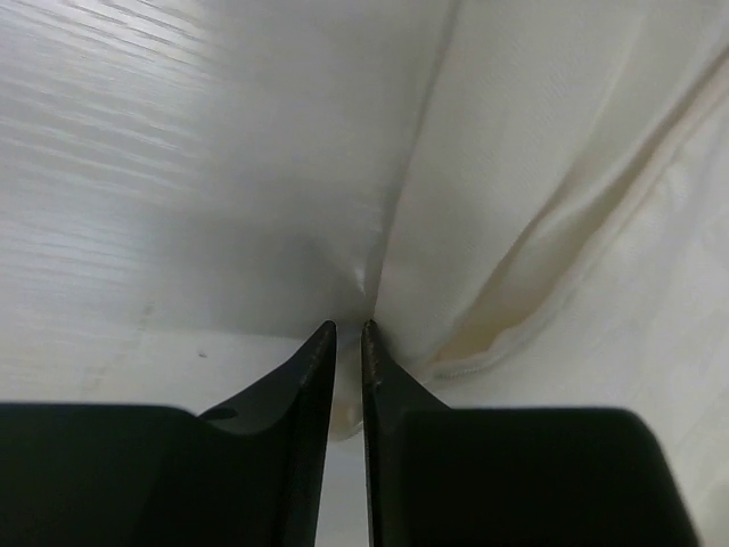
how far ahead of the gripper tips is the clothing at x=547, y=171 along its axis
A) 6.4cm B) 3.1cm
B

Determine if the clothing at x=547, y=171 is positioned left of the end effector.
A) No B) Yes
A

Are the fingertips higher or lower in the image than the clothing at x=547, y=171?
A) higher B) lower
B

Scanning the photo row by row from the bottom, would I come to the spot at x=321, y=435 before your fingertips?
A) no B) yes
B

